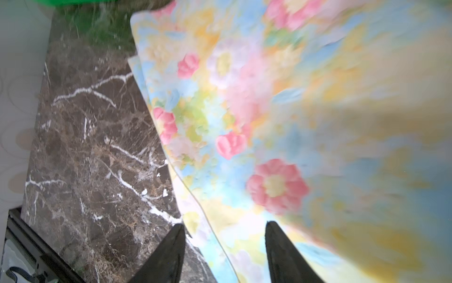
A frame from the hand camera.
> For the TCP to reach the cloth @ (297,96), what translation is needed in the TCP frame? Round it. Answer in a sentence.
For the jaws to reach the cloth @ (297,96), they need to travel 0.06 m to the right, 0.06 m up and 0.08 m forward.
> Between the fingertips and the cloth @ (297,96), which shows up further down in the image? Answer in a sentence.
In the image, the fingertips appear further down.
